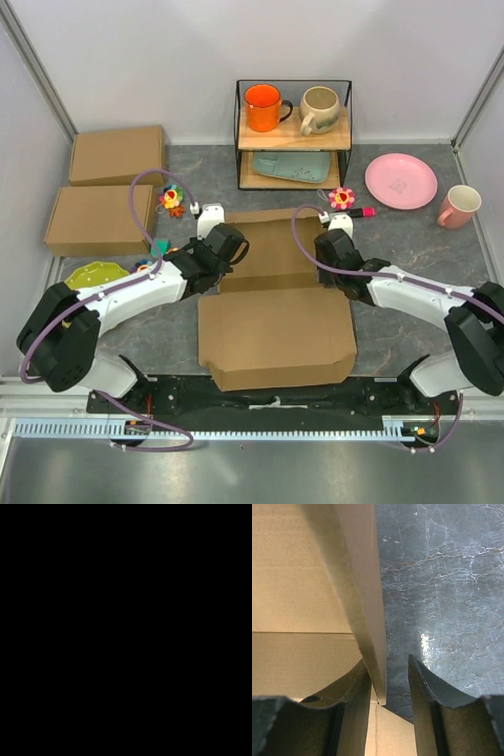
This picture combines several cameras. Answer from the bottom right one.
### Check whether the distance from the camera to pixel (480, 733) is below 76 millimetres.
yes

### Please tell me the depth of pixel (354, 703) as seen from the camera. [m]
0.079 metres

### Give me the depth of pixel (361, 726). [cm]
9.8 centimetres

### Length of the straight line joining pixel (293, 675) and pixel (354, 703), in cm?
11.6 centimetres

